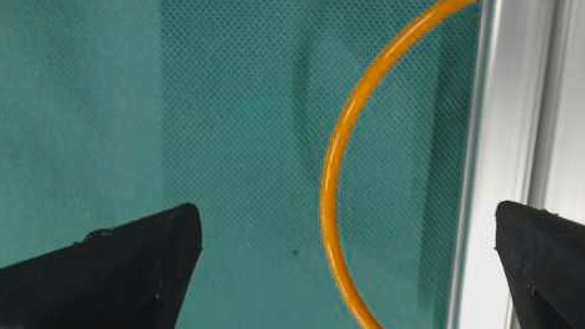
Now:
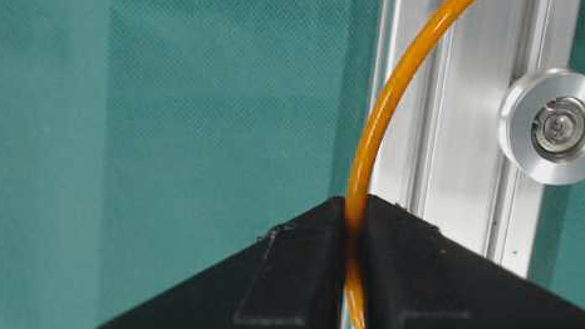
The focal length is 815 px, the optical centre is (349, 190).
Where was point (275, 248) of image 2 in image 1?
on the gripper
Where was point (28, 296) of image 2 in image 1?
[78, 81]
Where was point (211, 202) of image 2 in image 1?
out of view
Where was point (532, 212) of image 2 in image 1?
out of view
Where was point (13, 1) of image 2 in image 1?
out of view
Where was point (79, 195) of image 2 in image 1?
out of view
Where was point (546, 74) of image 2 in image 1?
out of view
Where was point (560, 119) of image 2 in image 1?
out of view
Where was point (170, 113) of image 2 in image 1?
out of view
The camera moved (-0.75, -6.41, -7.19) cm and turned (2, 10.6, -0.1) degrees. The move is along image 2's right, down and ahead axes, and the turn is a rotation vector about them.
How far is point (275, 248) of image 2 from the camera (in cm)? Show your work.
In image 1: it moves with the camera, so can't triangulate
Depth by eye: about 11.3 cm
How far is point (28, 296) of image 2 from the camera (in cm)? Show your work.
In image 1: (78, 81)
Lens distortion: small
With the camera's turn undone = (78, 81) rotated by (-2, -10.6, 0.1) degrees = (-101, 101)
Shift in y = 101 - 296 = -195 px
Pixels from centre = 101 - 190 = -89 px
Depth = (focal length * move down - pixels from centre * move ahead) / shift = (815 * (-6.41) - (-89) * (-7.19)) / (-195) = (-5224.15 - 639.91) / (-195) = -5864.06 / (-195) = 30.1 cm
